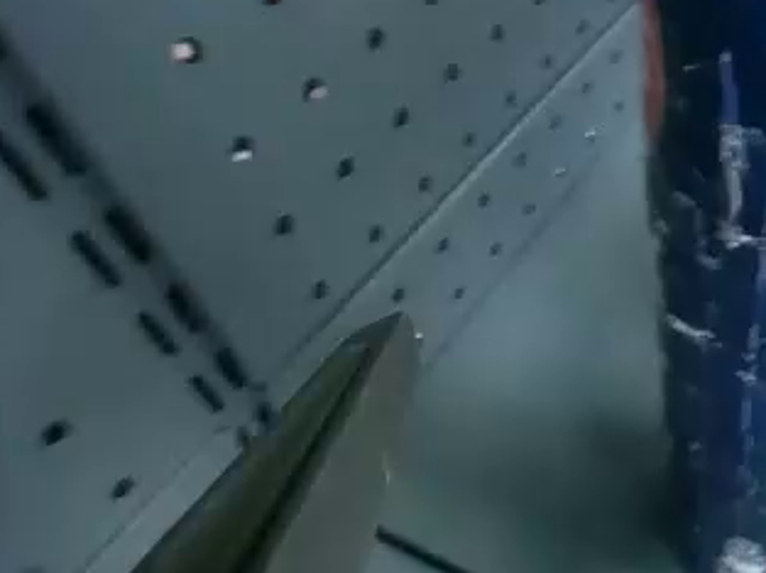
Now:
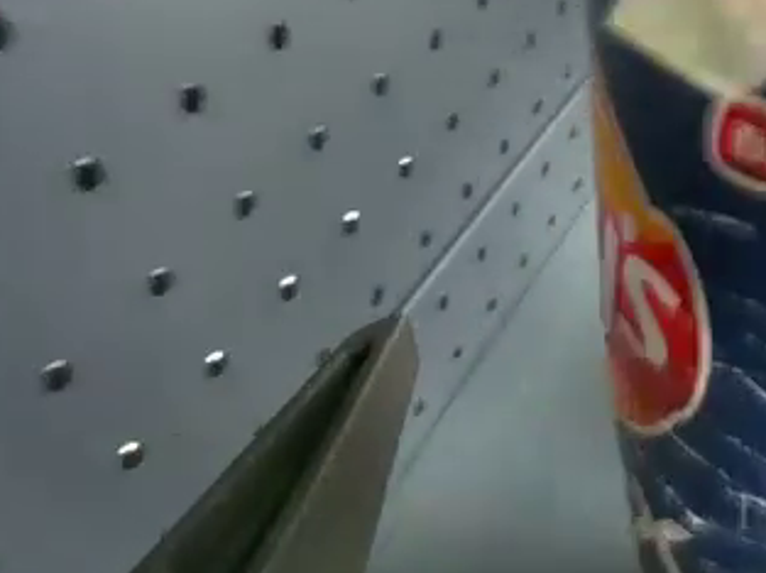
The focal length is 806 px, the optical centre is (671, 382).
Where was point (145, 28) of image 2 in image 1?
out of view
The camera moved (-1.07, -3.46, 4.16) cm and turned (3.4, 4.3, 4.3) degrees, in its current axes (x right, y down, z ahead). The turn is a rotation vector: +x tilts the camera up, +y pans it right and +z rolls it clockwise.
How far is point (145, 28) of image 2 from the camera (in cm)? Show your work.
Same point in image 1: out of view, so can't triangulate
Estimated depth ≈ 14.1 cm
